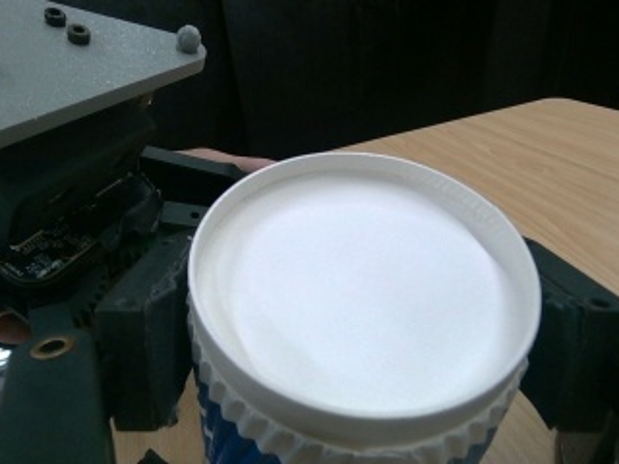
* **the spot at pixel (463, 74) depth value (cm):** 136
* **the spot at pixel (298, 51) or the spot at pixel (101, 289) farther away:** spot at pixel (298, 51)
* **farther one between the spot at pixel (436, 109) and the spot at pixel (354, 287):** spot at pixel (436, 109)
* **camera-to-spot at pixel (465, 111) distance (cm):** 143
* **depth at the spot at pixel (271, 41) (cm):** 111
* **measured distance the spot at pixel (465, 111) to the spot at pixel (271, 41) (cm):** 71
